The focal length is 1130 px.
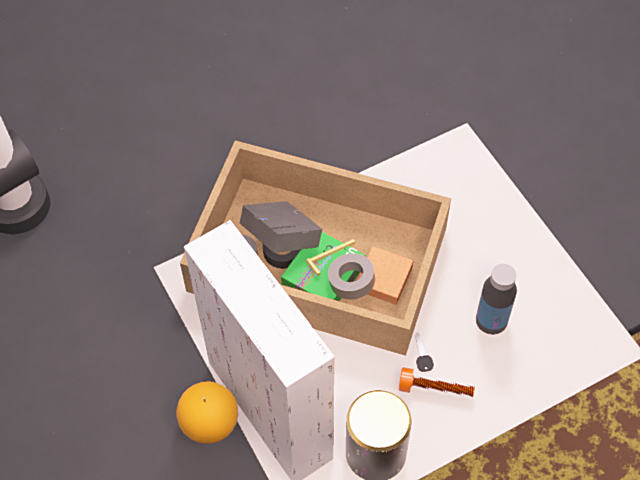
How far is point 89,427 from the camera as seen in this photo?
138.7 cm

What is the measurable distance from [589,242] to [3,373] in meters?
0.786

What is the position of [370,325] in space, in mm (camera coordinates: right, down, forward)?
(62, 105, 1391)

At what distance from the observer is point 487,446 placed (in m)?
2.204

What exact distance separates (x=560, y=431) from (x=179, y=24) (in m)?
1.103

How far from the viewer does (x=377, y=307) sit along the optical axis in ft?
4.802

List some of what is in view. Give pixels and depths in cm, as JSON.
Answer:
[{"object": "bolt", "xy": [431, 384], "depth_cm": 139.0}]

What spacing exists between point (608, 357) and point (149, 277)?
0.603 metres

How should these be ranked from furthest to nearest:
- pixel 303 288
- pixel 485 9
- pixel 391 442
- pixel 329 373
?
pixel 485 9, pixel 303 288, pixel 391 442, pixel 329 373

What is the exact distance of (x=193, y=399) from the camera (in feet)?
4.374

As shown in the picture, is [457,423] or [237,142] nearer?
[457,423]

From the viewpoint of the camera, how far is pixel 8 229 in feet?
4.975

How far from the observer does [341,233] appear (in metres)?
1.522

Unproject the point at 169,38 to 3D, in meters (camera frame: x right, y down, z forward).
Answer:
(-0.228, -0.306, 1.710)

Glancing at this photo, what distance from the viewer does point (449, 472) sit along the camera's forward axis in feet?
7.145

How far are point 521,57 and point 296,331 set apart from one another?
74.2 centimetres

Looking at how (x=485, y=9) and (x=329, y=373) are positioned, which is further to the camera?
(x=485, y=9)

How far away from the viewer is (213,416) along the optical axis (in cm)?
132.5
